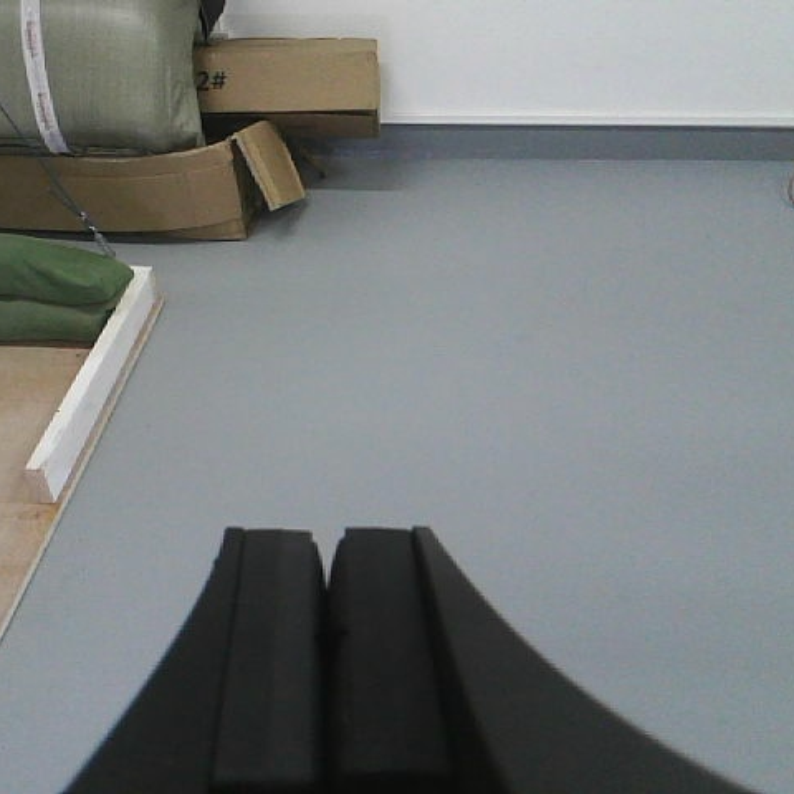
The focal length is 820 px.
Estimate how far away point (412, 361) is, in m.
1.690
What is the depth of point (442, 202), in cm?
229.0
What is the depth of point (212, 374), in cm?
166.9
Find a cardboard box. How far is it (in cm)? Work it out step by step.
Location: (315, 86)
Edges: (286, 38), (286, 131)
Size in pixels = 131 - 38 = 93 px
Actual size ≈ 26.3 cm
Distance from the camera = focal length · actual size / size in pixels = 820 · 26.3 / 93 = 231.9 cm
